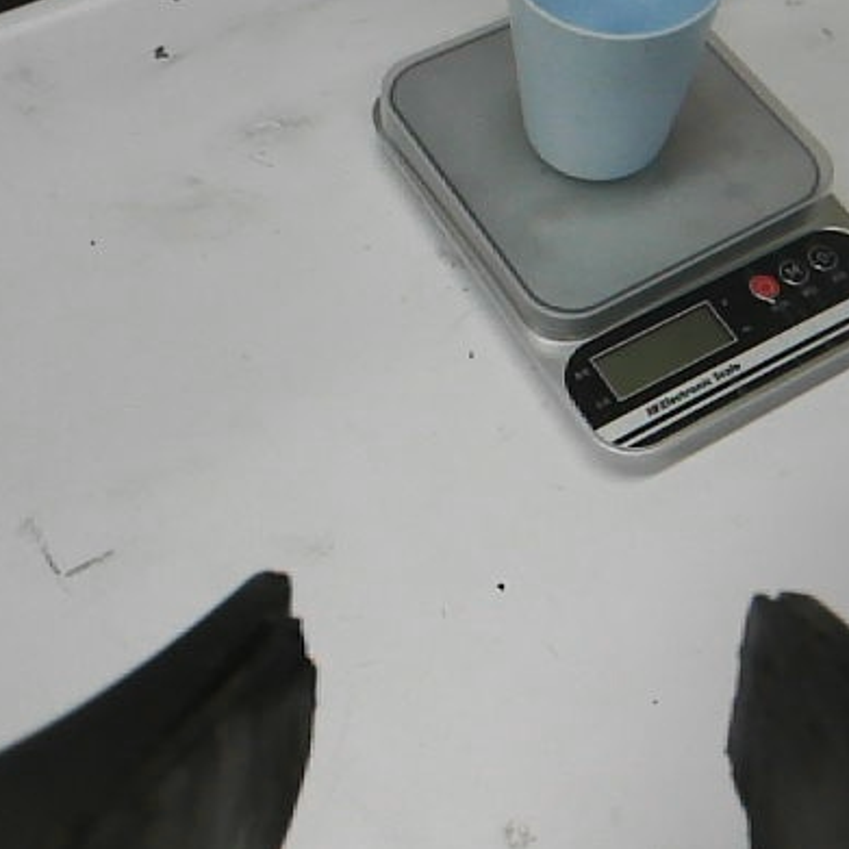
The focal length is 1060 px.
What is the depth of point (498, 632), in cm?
36.5
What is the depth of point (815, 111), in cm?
48.8
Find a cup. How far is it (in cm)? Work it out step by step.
Location: (615, 109)
Edges: (515, 60), (700, 60)
Span in the image = 700 - 515 = 185 px
Physical span ≈ 6.4 cm
Distance = focal length × physical span / span in the image = 1060 × 6.4 / 185 = 36.7 cm
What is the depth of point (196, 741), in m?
0.087
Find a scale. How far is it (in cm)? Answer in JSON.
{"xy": [682, 294], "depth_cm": 41.0}
